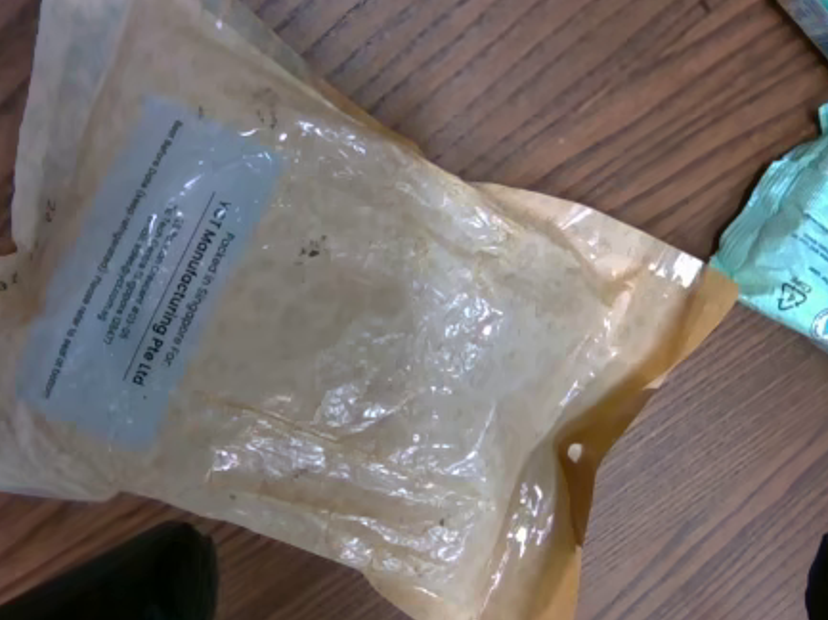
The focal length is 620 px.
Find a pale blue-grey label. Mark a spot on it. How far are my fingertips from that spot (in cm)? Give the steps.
Where the fingertips would meet: at (501, 558), depth ~ 9.5 cm
Pale blue-grey label: at (152, 270), depth ~ 14.1 cm
Ahead = object depth - fingertip depth = 14.1 - 9.5 = 4.6 cm
Right of the fingertips ~ -8.1 cm
Down from the fingertips ~ -4.9 cm
Straight-line distance = sqrt(ahead**2 + right**2 + down**2) = sqrt(4.6**2 + (-8.1)**2 + (-4.9)**2) = 10.5 cm
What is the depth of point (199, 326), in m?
0.147
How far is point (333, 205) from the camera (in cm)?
15.2
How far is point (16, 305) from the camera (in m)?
0.146
